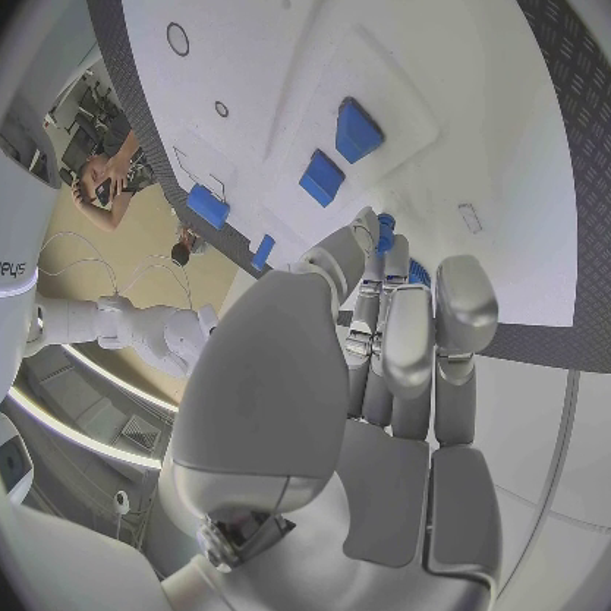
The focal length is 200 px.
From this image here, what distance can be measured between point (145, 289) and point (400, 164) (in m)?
2.44

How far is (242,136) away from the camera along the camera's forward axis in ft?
0.43

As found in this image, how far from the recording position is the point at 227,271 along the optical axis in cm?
198.6

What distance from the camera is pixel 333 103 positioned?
0.08 metres

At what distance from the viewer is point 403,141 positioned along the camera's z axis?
75mm

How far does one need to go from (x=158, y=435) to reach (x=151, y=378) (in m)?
0.68

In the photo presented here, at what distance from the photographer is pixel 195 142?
0.16 metres

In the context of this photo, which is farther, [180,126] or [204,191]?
[204,191]

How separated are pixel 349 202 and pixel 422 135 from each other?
0.06 meters

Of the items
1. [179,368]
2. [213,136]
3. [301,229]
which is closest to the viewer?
[213,136]

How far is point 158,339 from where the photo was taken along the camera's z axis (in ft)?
1.13

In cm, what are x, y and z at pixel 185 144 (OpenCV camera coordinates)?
(-12.6, -13.0, 15.9)

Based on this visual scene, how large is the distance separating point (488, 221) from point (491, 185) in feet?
0.07

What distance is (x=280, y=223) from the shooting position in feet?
0.71

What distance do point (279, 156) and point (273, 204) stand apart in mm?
64

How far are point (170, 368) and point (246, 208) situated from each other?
314 millimetres

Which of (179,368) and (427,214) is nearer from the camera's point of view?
(427,214)

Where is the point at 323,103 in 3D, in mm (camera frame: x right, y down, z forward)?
(7, -82, 81)

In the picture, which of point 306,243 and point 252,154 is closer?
point 252,154

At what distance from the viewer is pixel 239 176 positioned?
0.19 metres

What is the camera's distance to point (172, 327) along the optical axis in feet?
1.13

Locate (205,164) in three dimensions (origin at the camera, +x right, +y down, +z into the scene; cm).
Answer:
(-10.2, -11.1, 16.9)

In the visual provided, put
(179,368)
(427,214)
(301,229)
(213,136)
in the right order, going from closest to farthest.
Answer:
(427,214)
(213,136)
(301,229)
(179,368)
